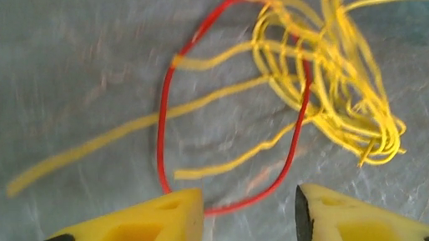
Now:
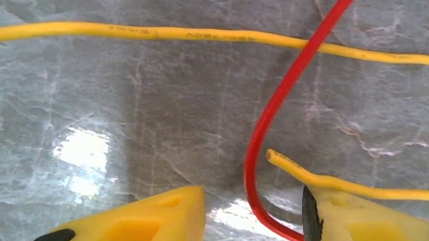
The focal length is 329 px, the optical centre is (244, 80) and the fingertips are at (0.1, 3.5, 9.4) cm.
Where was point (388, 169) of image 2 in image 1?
[234, 151]
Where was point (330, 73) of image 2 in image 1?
[179, 121]
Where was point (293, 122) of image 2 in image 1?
[174, 154]
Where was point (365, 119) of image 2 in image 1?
[209, 133]
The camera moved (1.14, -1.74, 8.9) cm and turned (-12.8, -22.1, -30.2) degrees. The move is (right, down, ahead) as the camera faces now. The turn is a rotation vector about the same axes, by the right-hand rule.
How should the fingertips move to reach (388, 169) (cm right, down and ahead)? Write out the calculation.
Same point in image 1: (234, 151)
Lens distortion: small
With the camera's turn undone = (234, 151) rotated by (12.8, 22.1, 30.2) degrees = (342, 99)
Shift in y = 99 - 169 = -70 px
Pixels from centre = 99 - 80 = 19 px
Depth = (focal length * move down - pixels from centre * move ahead) / shift = (329 * (-1.74) - 19 * 8.9) / (-70) = (-572.46 - 169.1) / (-70) = -741.56 / (-70) = 10.6 cm
Right of the camera = (x - centre x) * depth / focal length = (388 - 244) * 10.6 / 329 = 4.6 cm
Down from the camera = (y - centre y) * depth / focal length = (169 - 80) * 10.6 / 329 = 2.9 cm
From the fingertips = (right, down, depth) - fingertips = (4.6, 2.9, 10.6) - (0.1, 3.5, 9.4) = (4.5, -0.6, 1.2) cm
Would the fingertips close on that exact spot? maybe
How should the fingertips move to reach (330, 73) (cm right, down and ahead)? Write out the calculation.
Same point in image 1: (179, 121)
Lens distortion: small
With the camera's turn undone = (179, 121) rotated by (12.8, 22.1, 30.2) degrees = (310, 45)
Shift in y = 45 - 73 = -28 px
Pixels from centre = 45 - 80 = -35 px
Depth = (focal length * move down - pixels from centre * move ahead) / shift = (329 * (-1.74) - (-35) * 8.9) / (-28) = (-572.46 - (-311.5)) / (-28) = -260.96 / (-28) = 9.3 cm
Right of the camera = (x - centre x) * depth / focal length = (330 - 244) * 9.3 / 329 = 2.4 cm
Down from the camera = (y - centre y) * depth / focal length = (73 - 80) * 9.3 / 329 = -0.2 cm
From the fingertips = (right, down, depth) - fingertips = (2.4, -0.2, 9.3) - (0.1, 3.5, 9.4) = (2.3, -3.7, -0.1) cm
Would the fingertips close on that exact spot? no
